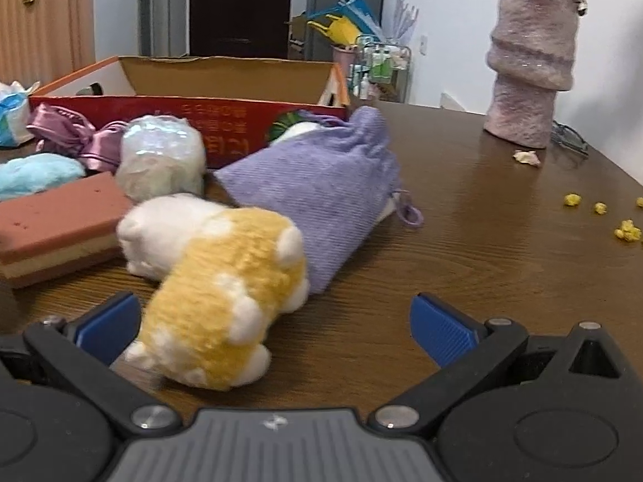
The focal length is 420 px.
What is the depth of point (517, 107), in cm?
50.1
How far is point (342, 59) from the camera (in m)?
2.570
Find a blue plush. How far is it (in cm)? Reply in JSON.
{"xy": [42, 171], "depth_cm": 28.2}
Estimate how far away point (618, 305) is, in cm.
22.9
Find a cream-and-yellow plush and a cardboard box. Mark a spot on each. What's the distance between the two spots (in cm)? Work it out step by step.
Cream-and-yellow plush: pixel (240, 274), depth ≈ 18.5 cm
Cardboard box: pixel (234, 108), depth ≈ 35.6 cm
Offset in the image plane ≈ 11.4 cm
Depth offset = 35.6 − 18.5 = 17.1 cm
Total distance = √(offset in the image plane² + depth offset²) = √(11.4² + 17.1²) = 20.6 cm
